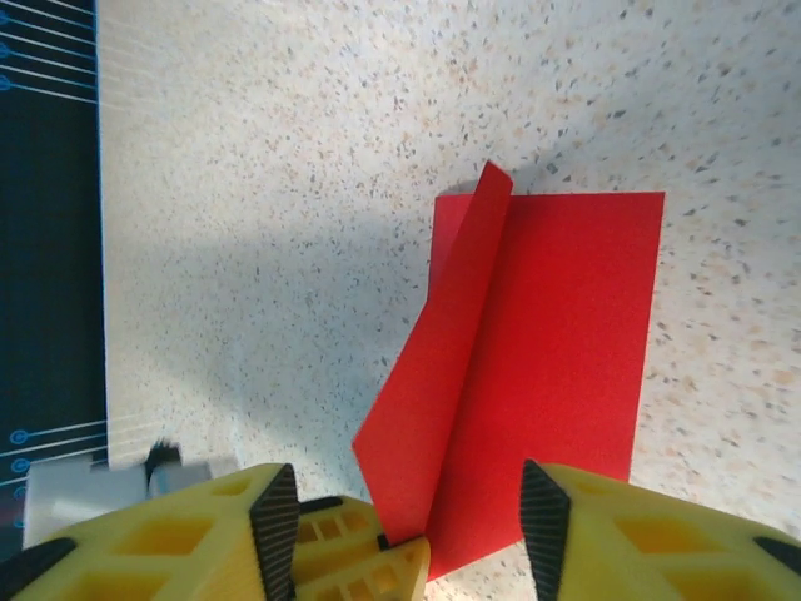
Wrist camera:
* **side offset from the jaws to the red paper sheet at (x=551, y=338) (cm; use signs: + is right):** +5.4
* **end effector advance needed to reach the red paper sheet at (x=551, y=338) (cm):** 9.3
